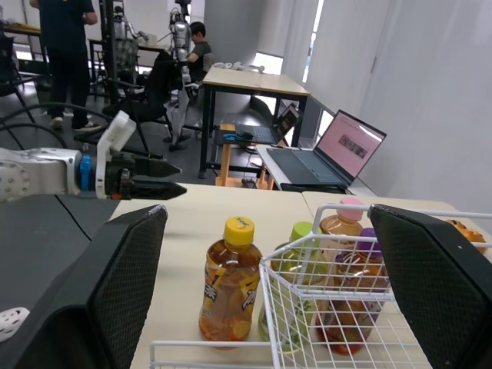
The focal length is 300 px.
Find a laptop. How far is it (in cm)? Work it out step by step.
Location: (349, 142)
Edge pixels: (288, 178), (378, 130)
Span in pixels = sqrt((378 - 288)^2 + (178 - 130)^2) = 102 px
Real span ≈ 36.1 cm
Distance = focal length * real span / span in pixels = 300 * 36.1 / 102 = 106.2 cm
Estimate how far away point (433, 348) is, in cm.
7.2
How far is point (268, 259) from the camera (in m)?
0.222
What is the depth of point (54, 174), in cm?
36.7
